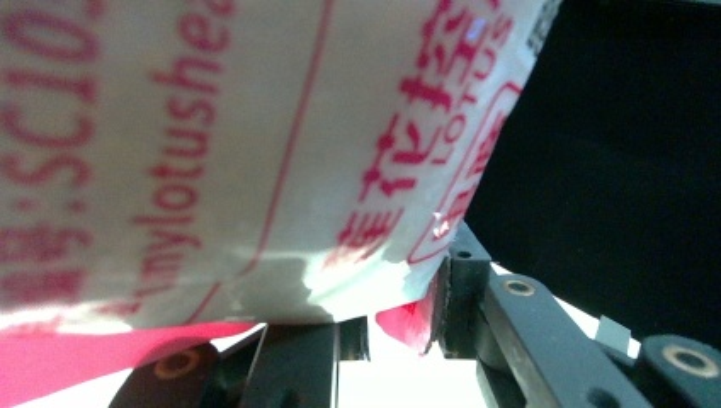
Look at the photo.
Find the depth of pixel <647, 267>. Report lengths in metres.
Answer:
About 0.230 metres.
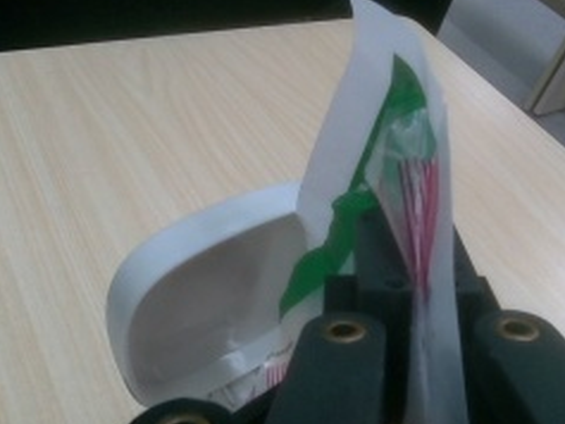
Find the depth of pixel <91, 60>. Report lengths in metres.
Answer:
About 0.461 metres.
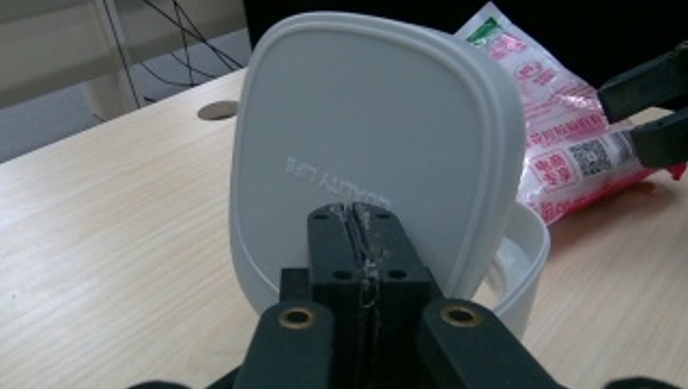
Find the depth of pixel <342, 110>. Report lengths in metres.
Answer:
About 0.119 metres.
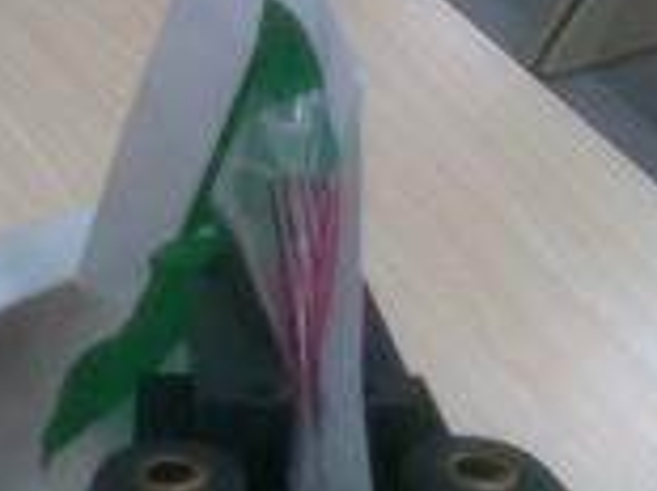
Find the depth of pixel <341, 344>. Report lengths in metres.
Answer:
About 0.084 metres.
